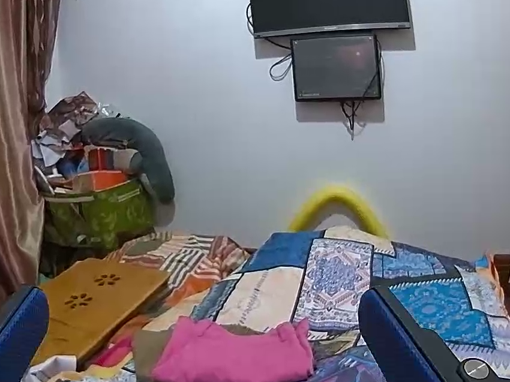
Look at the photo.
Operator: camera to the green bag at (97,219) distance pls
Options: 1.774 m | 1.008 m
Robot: 1.774 m
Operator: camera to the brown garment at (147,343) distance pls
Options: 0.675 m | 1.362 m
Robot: 0.675 m
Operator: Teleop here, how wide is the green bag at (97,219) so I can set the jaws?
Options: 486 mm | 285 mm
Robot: 285 mm
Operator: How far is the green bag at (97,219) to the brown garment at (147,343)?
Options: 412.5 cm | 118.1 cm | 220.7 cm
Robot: 118.1 cm
